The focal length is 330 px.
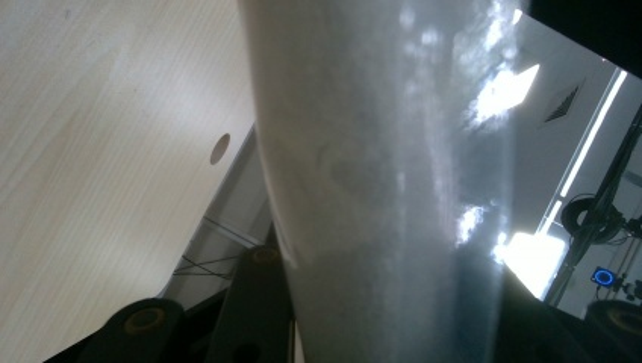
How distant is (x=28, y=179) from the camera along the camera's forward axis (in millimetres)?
192

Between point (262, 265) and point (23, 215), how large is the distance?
0.696ft

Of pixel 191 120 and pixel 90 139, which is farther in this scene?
pixel 191 120

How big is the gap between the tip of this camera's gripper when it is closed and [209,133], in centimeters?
33.3

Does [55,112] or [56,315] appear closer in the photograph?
[55,112]

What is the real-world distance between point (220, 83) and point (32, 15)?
0.720 feet

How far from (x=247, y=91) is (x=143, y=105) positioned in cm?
21.0

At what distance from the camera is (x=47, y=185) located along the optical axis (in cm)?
20.7

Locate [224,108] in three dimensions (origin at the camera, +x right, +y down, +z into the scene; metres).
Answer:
(-0.120, -0.092, 0.413)

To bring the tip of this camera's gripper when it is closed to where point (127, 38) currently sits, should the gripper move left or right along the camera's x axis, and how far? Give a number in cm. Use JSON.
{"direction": "left", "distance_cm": 13.2}

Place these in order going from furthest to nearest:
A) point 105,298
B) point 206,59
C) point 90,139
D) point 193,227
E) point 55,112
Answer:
1. point 193,227
2. point 105,298
3. point 206,59
4. point 90,139
5. point 55,112

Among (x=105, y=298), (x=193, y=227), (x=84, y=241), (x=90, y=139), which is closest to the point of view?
(x=90, y=139)

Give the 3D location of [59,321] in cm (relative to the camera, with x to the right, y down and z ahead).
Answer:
(-23.9, 12.8, 29.9)

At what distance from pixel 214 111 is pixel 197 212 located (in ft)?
0.650

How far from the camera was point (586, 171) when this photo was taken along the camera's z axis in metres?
1.919

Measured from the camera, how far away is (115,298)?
0.389 metres

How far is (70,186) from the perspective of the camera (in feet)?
0.744

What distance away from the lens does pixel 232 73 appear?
38.0cm

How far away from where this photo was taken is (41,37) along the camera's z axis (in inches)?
6.25

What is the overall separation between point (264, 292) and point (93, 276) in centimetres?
33.1

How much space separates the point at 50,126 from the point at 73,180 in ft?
0.173

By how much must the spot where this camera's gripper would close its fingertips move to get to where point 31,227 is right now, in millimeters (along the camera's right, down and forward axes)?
(-197, 23, 100)

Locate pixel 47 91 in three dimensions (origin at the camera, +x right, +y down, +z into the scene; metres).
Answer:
(-0.146, -0.048, 0.175)

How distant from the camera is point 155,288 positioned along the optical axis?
501 mm

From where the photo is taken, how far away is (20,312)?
9.59 inches

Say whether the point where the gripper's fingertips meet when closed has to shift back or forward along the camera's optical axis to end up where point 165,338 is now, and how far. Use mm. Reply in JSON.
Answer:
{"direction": "back", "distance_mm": 58}

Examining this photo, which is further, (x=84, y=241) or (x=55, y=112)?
(x=84, y=241)
